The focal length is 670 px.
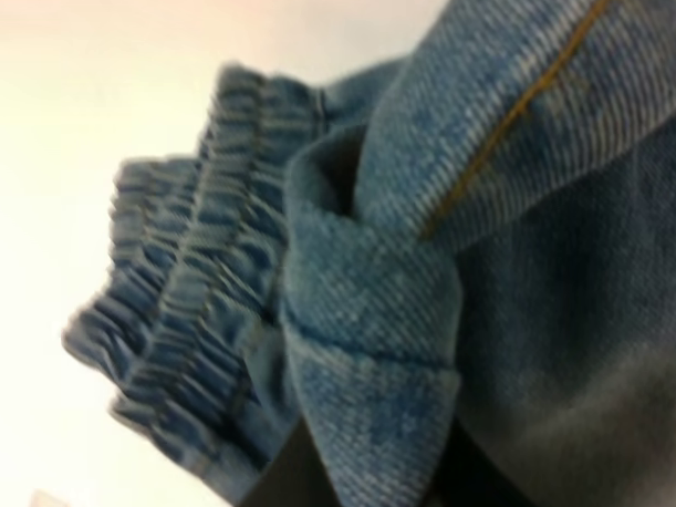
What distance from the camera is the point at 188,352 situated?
0.833 feet

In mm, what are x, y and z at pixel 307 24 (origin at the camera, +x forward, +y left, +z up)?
(286, 13, 97)

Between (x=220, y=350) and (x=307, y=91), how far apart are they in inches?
3.96

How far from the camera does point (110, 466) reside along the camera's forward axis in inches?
12.10

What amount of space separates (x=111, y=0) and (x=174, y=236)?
5.49 inches

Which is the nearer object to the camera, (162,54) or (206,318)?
(206,318)

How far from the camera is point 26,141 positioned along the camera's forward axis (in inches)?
13.24

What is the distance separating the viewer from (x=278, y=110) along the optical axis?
0.247 metres

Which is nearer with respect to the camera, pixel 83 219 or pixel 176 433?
pixel 176 433

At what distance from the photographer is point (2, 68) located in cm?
34.4

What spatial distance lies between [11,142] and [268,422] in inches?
7.95

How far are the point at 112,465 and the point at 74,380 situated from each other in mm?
43

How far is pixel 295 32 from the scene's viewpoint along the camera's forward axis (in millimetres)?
287

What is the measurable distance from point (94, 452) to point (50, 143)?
148mm

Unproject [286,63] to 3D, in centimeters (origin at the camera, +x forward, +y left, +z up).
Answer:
(28.8, 2.2, 8.1)

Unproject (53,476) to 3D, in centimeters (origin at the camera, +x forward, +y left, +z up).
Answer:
(31.7, 13.1, -10.3)

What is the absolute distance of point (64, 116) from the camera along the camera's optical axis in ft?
1.079

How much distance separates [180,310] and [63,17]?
17.4 centimetres

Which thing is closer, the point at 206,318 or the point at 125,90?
the point at 206,318

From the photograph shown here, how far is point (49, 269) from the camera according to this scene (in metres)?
0.327

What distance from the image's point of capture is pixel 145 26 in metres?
0.316
